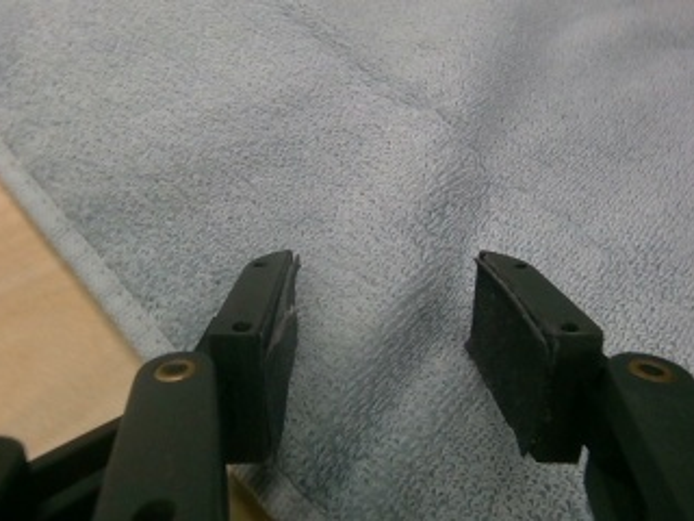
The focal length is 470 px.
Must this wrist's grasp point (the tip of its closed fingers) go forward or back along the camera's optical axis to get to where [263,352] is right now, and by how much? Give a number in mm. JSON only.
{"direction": "back", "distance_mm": 41}

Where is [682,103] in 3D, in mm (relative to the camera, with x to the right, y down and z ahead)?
(135, -63, 190)

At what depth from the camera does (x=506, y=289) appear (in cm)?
8.5

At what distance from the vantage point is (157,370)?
0.218 feet

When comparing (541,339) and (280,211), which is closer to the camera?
(541,339)

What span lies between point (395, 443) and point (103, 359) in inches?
2.62

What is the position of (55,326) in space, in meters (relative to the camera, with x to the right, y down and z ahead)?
(-0.066, 0.015, 0.106)

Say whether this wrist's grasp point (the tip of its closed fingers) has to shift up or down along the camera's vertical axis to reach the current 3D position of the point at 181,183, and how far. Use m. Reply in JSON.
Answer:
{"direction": "up", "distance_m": 0.028}

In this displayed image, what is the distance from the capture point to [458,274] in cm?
11.9

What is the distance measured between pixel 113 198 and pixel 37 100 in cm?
4.8

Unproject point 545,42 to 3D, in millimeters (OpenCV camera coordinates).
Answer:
(82, -90, 195)

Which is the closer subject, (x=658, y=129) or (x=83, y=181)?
(x=83, y=181)

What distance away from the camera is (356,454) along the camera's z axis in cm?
8.9

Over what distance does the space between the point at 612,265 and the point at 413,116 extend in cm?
7.8

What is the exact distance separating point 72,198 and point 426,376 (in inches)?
3.63

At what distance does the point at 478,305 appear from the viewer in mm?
97

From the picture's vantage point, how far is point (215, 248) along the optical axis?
0.11 meters

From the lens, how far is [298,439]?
0.09 m

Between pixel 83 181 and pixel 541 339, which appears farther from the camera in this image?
pixel 83 181

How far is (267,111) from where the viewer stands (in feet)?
0.49

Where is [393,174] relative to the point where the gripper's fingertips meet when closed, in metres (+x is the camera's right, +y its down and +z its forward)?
(0.005, -0.032, 0.024)

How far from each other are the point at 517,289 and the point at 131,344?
3.04 inches

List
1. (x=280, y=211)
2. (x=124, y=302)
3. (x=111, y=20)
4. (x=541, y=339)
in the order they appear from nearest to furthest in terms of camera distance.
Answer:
(x=541, y=339) < (x=124, y=302) < (x=280, y=211) < (x=111, y=20)

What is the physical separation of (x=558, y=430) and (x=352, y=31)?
0.16 meters

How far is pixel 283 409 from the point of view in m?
0.08

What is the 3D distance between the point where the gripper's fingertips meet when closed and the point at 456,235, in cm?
2.9

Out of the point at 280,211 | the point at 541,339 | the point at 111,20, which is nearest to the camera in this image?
the point at 541,339
